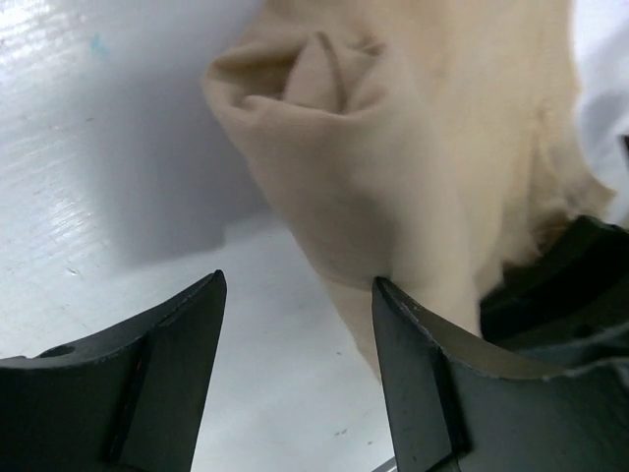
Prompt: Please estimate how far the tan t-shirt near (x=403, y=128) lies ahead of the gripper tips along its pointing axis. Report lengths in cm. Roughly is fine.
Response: 3 centimeters

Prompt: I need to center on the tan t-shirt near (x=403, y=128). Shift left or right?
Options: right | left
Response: right

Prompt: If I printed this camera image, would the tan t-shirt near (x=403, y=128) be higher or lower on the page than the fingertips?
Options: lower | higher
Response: higher

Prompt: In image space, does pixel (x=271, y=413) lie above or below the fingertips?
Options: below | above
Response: below

